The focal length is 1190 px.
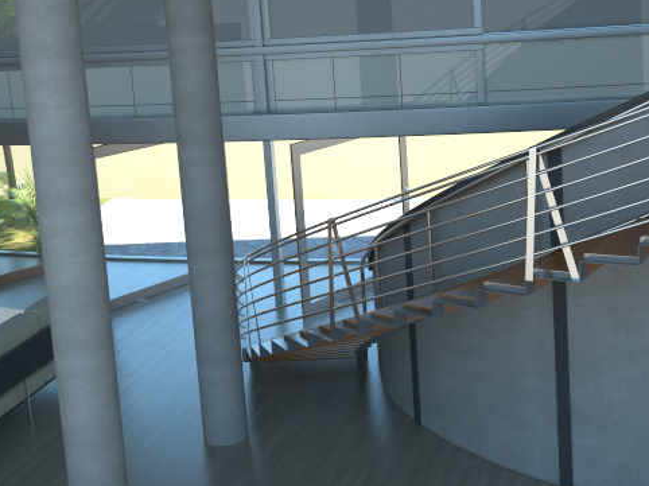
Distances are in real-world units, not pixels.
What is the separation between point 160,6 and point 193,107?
452cm

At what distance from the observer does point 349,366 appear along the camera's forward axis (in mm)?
11780

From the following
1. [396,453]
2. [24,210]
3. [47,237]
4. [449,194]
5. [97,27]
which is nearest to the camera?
[47,237]

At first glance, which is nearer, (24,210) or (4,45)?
(4,45)

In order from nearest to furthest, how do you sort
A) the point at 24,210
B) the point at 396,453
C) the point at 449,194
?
the point at 449,194 < the point at 396,453 < the point at 24,210

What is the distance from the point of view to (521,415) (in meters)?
9.04

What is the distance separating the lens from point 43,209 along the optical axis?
24.2 feet

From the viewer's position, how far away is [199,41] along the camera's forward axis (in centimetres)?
935

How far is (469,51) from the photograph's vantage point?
1285 centimetres

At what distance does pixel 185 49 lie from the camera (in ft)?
30.7

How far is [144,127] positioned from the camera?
1368 cm

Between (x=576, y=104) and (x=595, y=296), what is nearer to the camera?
(x=595, y=296)

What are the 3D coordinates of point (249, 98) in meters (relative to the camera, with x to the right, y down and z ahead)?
(-0.85, -1.64, 13.54)

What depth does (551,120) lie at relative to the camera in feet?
41.3

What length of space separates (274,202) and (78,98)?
6514 millimetres

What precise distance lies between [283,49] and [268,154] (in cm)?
122

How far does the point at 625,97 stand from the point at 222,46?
4.49 m

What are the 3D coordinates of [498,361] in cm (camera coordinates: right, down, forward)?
(132, 89, 910)

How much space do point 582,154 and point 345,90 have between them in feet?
17.8

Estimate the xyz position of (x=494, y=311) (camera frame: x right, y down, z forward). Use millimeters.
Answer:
(1283, 513, 9028)

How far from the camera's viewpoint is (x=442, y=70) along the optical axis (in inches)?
510

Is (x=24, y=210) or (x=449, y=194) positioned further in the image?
(x=24, y=210)

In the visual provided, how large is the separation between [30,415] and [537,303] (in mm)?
4895
